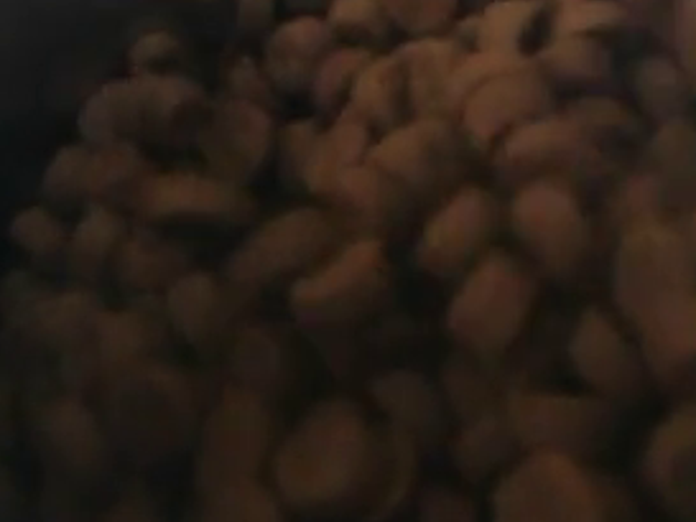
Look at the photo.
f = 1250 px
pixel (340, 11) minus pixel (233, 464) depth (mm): 34
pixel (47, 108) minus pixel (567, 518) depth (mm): 41
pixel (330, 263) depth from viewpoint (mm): 100
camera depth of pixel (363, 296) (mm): 96
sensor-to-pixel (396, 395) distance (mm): 90
